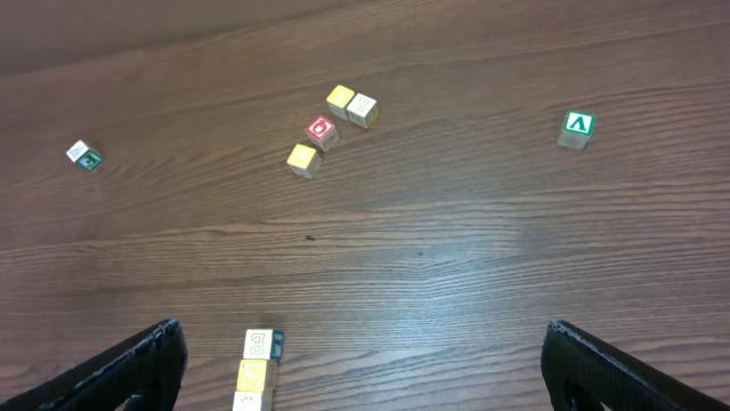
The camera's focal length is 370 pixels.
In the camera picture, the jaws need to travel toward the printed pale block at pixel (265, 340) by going down.
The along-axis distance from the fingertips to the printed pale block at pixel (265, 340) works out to 22.2 cm.
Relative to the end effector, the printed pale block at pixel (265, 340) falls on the left.
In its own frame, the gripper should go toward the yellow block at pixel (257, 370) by 10.9 cm to the left and 24.3 cm down.
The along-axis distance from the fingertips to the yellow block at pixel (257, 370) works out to 20.2 cm.
